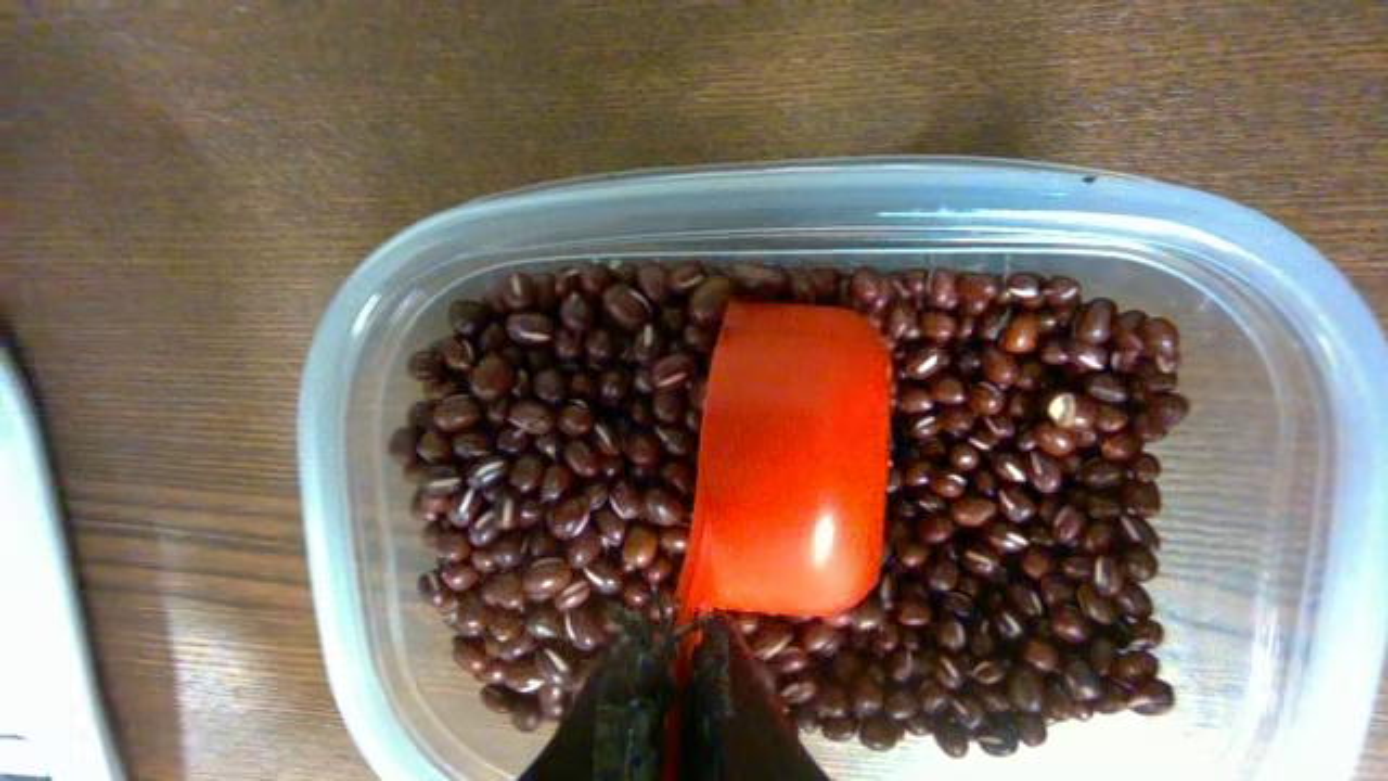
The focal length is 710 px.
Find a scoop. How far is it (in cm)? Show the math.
Location: (784, 560)
Opposite edges: (779, 613), (796, 306)
Size in the image = sqrt((796 - 779)^2 + (613 - 306)^2) = 307 px
Physical size: about 4.9 cm
Depth = focal length * physical size / size in the image = 710 * 4.9 / 307 = 11.3 cm
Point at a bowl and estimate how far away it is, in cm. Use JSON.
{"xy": [1269, 589], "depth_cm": 16.5}
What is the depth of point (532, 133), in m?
0.175
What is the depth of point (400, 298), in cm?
11.2
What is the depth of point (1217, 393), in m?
0.159
